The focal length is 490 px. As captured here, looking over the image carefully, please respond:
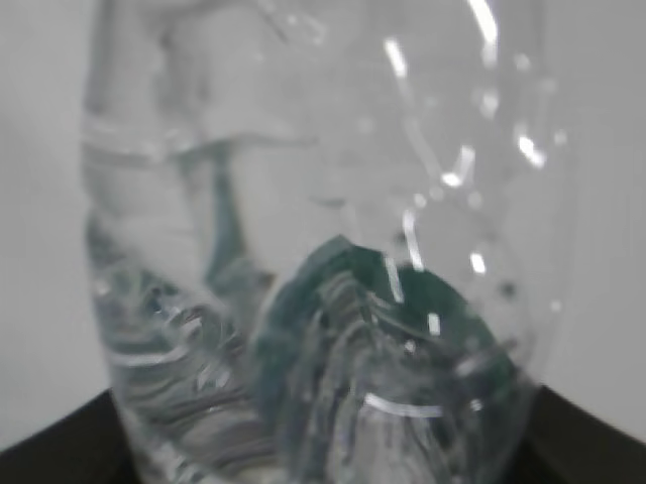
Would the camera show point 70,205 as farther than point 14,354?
Yes

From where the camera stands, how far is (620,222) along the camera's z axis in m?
0.301

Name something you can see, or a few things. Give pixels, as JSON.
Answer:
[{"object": "bottle", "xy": [323, 262]}]

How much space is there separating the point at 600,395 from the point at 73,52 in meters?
0.411

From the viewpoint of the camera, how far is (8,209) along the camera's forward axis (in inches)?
10.36

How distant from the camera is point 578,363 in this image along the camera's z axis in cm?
30.7

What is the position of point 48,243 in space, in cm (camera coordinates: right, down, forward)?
(-15.9, 1.1, 28.8)

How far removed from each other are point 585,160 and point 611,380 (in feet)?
0.446

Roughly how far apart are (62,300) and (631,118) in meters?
0.352

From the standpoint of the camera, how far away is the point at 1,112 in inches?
10.98

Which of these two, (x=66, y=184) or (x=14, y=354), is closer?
(x=14, y=354)

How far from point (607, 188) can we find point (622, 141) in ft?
0.095

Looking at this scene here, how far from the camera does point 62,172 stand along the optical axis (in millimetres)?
316

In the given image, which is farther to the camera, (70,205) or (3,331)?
(70,205)

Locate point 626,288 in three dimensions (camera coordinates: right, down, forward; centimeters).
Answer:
(17.8, 3.8, 29.6)

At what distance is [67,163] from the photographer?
32.4cm

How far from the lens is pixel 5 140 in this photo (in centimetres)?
27.6

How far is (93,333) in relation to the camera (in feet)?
1.004
